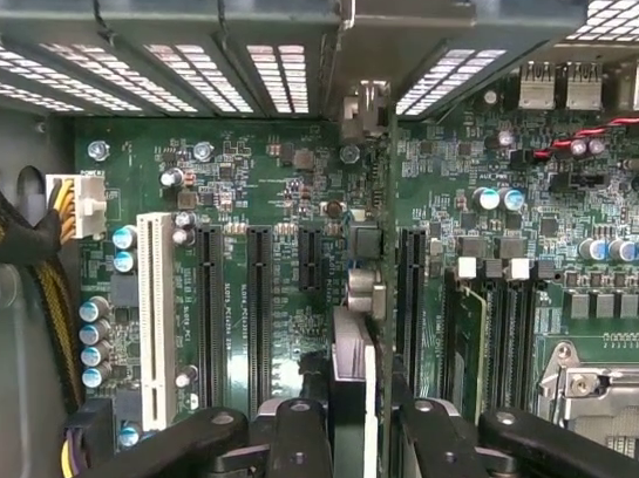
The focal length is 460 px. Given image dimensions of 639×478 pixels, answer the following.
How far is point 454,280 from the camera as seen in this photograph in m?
0.18

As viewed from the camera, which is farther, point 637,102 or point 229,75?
point 637,102

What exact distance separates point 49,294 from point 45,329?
0.056 ft

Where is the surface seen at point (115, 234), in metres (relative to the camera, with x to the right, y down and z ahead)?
(-0.079, -0.002, 0.180)

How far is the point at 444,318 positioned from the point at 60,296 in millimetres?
152

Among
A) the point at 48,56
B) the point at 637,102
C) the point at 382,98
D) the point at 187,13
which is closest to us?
the point at 187,13

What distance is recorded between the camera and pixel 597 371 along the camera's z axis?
7.53 inches

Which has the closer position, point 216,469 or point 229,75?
point 216,469

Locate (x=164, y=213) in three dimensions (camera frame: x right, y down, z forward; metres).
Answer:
(-0.061, -0.010, 0.182)

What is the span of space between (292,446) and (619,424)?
0.576 ft

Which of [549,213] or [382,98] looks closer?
[382,98]

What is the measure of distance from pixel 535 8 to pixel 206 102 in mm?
107

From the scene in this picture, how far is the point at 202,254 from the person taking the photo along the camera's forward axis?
0.18 metres

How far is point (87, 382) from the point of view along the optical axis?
186mm

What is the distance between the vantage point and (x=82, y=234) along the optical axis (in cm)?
16.7

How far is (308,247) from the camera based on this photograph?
0.601ft

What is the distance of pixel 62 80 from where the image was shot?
0.400ft

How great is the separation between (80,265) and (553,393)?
205mm

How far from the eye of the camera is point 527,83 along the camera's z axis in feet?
0.55

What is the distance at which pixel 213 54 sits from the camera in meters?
0.10

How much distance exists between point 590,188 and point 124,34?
17.8cm

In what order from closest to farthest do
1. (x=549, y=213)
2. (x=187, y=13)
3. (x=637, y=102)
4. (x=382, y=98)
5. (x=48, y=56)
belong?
(x=187, y=13) → (x=48, y=56) → (x=382, y=98) → (x=637, y=102) → (x=549, y=213)

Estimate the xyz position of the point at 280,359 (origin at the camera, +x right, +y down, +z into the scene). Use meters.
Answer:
(-0.016, 0.050, 0.193)
